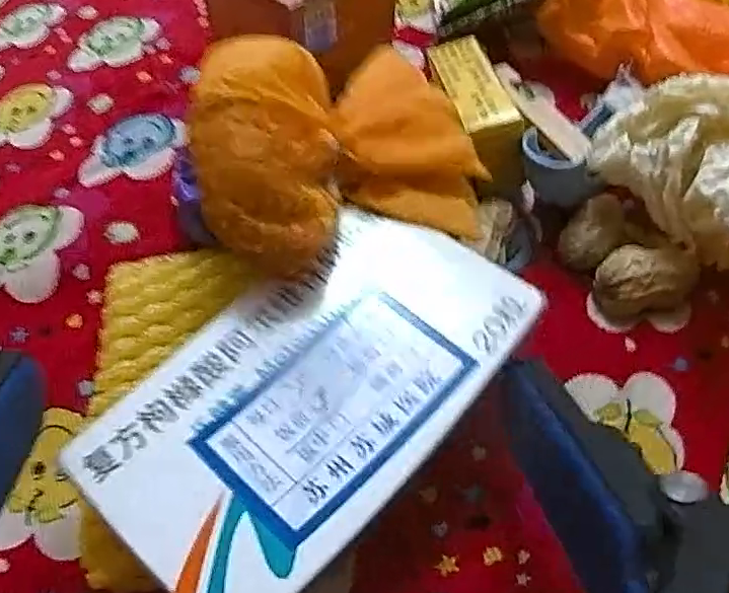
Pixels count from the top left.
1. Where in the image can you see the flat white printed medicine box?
x=297, y=446
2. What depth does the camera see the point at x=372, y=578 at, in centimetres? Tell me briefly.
The camera is separated from the point at x=372, y=578 by 12.3 cm.
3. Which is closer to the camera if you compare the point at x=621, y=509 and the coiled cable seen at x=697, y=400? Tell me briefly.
I don't see a coiled cable.
